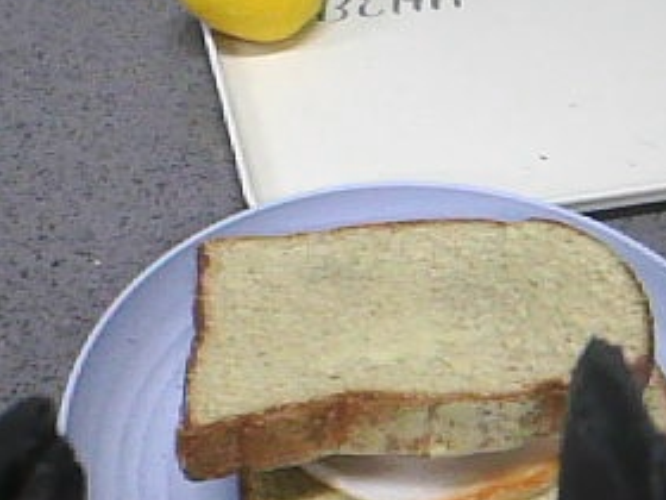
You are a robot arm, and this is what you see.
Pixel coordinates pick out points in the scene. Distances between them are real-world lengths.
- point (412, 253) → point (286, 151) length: 5.6 inches.
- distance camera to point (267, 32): 22.1 inches.
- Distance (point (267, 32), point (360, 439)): 11.4 inches.
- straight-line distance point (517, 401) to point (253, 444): 2.8 inches.
